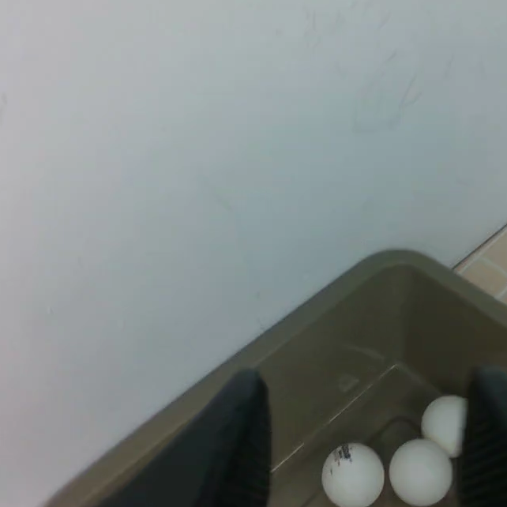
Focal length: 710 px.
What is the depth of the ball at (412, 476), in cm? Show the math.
Actual size ≈ 4.0 cm
Edges: (393, 486), (448, 459)
Apparent size = √((448 - 393)² + (486 - 459)²) = 61 px
Depth = focal length · actual size / apparent size = 710 · 4.0 / 61 = 46.6 cm
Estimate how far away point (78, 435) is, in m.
0.387
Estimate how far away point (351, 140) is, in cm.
41.2
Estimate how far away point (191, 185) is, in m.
0.348
